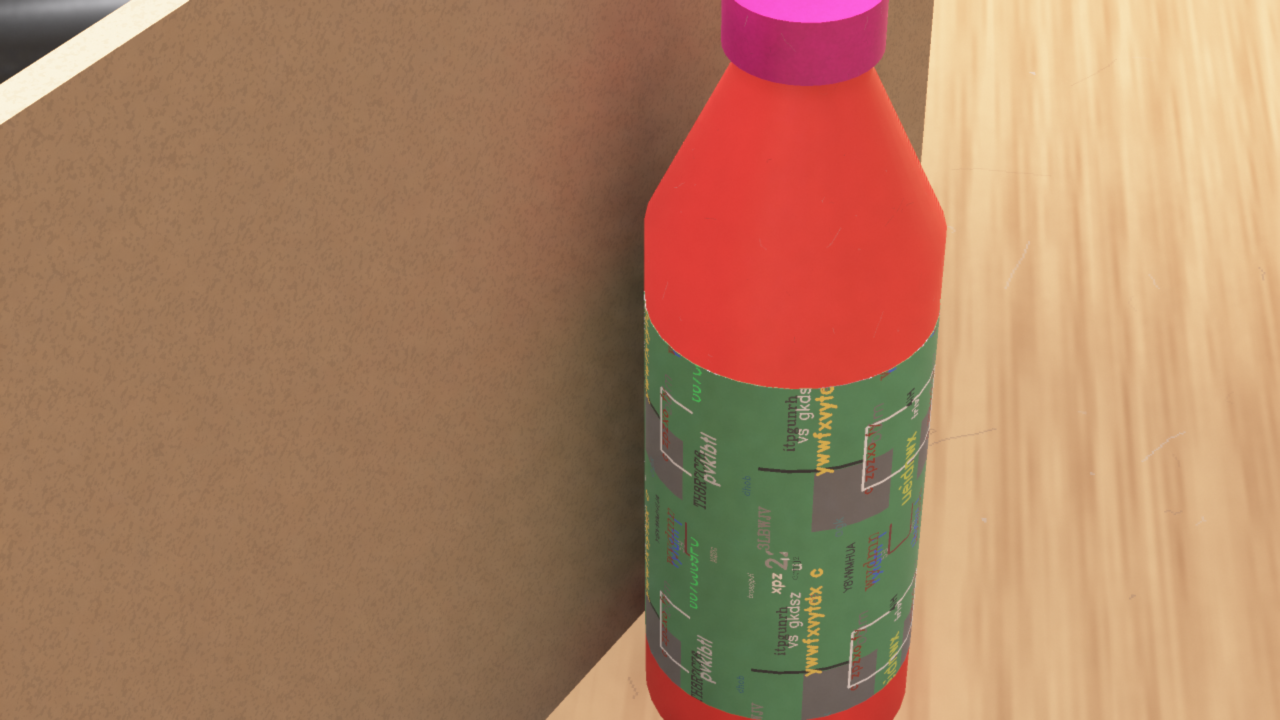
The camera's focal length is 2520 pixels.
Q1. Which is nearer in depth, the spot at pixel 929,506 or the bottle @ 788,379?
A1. The bottle @ 788,379.

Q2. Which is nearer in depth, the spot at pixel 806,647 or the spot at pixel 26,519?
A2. The spot at pixel 26,519.

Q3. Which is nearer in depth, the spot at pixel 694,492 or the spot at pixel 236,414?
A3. The spot at pixel 236,414.

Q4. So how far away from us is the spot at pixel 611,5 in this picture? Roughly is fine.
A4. About 466 mm.

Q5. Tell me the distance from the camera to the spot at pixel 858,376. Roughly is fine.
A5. About 474 mm.

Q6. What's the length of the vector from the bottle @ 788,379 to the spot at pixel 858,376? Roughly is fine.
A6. About 14 mm.

